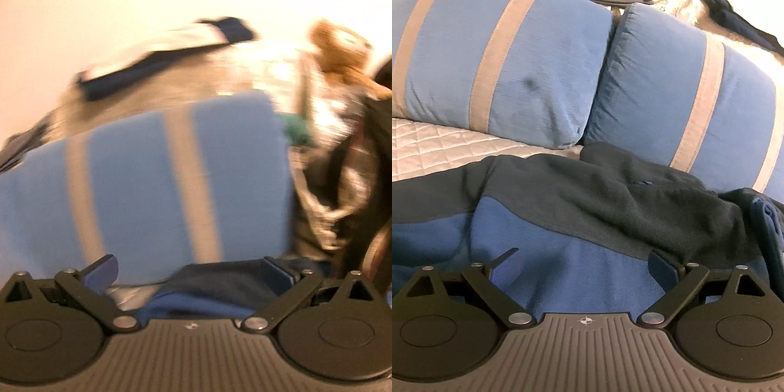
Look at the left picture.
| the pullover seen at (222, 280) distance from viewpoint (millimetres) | 331 |
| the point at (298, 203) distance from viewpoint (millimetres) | 394 |
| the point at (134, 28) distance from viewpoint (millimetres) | 521 |
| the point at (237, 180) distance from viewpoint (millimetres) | 375 |
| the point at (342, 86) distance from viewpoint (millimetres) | 388 |
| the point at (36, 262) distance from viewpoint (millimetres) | 413 |
